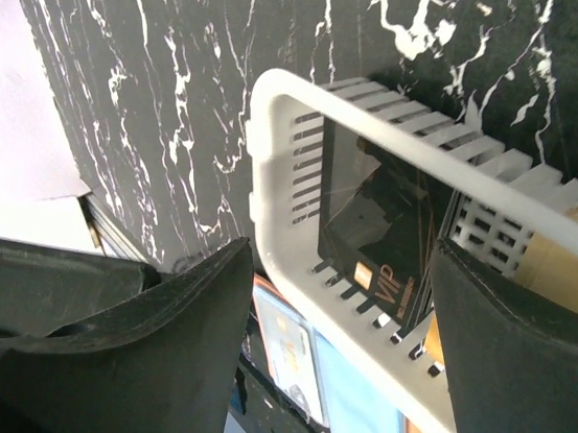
With respect to the gripper tips, the lateral displacement of the white basket near (516,200) is 39 mm right.
